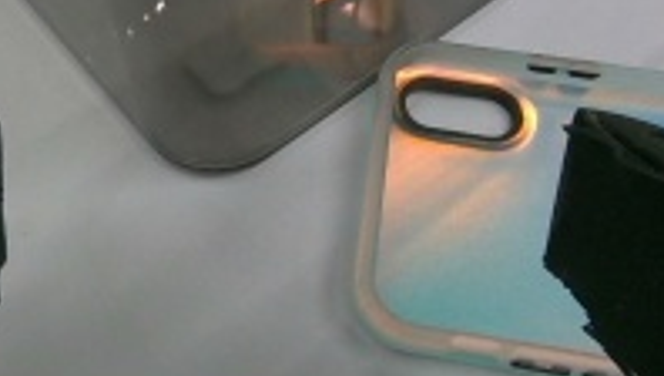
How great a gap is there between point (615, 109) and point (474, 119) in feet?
0.111

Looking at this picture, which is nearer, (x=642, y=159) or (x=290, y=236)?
(x=642, y=159)

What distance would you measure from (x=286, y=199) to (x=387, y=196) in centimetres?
2.3

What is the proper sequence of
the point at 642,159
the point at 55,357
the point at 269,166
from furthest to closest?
the point at 269,166
the point at 55,357
the point at 642,159

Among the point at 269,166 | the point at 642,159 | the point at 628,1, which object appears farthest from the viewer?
the point at 628,1

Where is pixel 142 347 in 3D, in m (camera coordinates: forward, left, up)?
(0.153, 0.040, -0.034)

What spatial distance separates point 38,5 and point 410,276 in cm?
12.0

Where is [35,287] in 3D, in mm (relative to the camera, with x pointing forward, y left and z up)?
(157, 66, -22)

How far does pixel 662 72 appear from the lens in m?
0.195

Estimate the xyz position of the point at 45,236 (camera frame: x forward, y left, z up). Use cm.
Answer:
(16.3, 6.7, -1.2)

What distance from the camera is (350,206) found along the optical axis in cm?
17.2

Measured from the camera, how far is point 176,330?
15.5 cm

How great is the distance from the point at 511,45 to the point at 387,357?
9.1cm

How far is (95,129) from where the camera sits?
178 millimetres

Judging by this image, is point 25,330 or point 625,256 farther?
point 25,330

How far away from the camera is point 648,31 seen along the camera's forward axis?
0.661 ft

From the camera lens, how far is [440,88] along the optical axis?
0.189m

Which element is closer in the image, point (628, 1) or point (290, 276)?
point (290, 276)

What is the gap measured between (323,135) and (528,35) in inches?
2.48

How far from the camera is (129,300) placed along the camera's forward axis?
15.7cm

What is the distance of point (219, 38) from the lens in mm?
133

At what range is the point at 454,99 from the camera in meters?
0.188

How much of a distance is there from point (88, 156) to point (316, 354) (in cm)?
7.3
